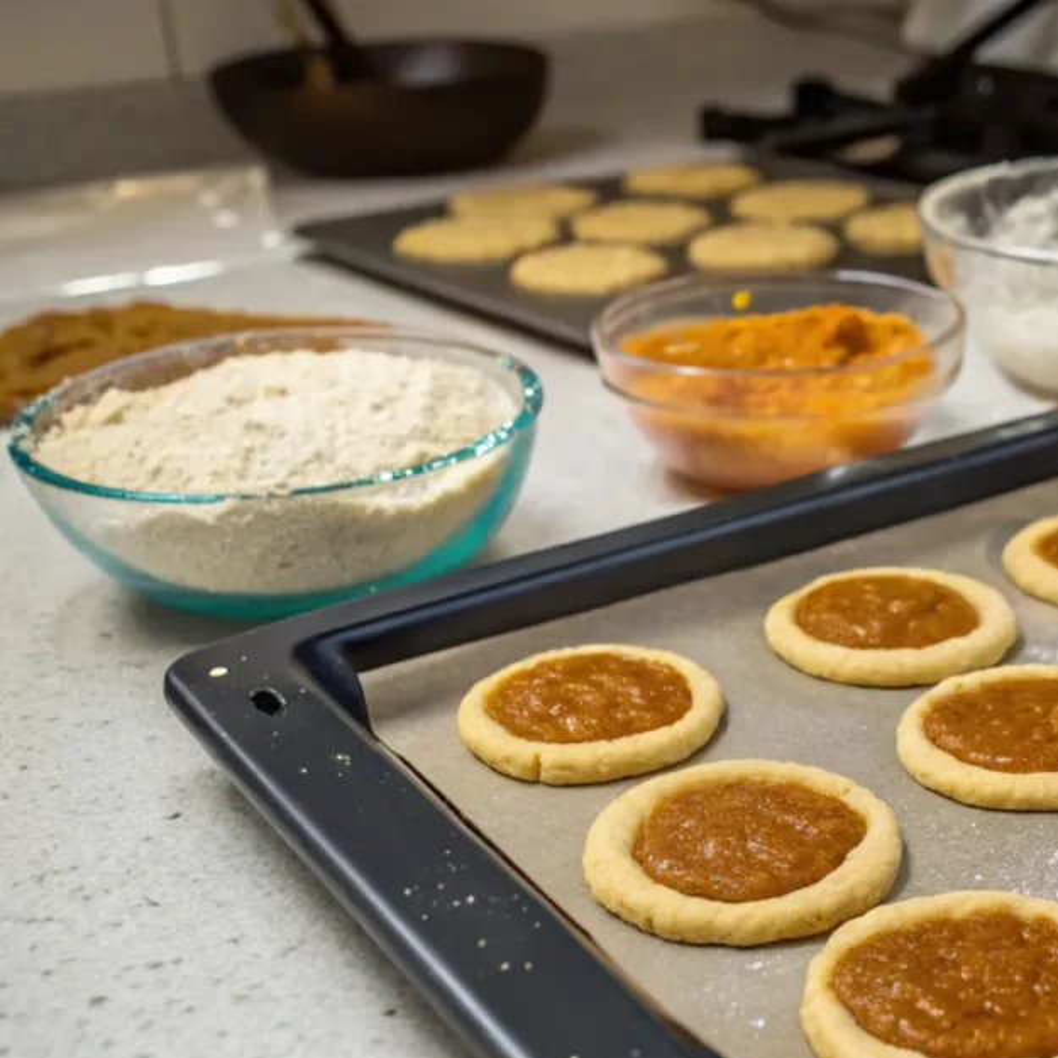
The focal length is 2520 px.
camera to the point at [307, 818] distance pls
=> Roughly 68.8cm
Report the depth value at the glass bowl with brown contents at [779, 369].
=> Roughly 91.7cm
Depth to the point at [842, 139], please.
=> Roughly 134.0cm
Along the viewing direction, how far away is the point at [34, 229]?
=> Roughly 126.4cm
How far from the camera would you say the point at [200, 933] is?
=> Roughly 69.0cm
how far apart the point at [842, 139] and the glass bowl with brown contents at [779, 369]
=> Roughly 45.2cm
